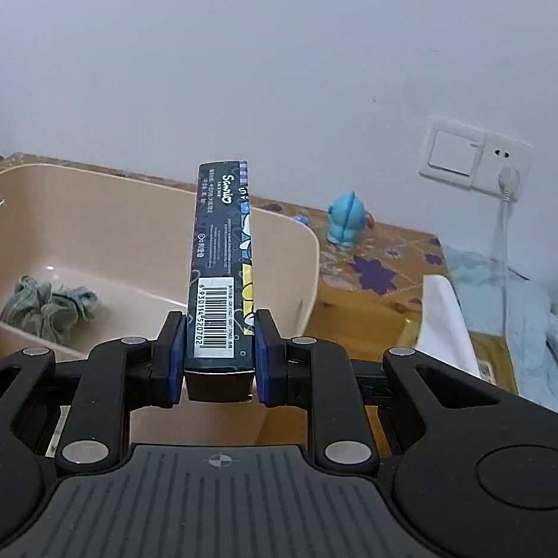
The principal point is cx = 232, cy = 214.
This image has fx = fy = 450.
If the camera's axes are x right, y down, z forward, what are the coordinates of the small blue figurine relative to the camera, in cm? (15.6, -0.5, 55.5)
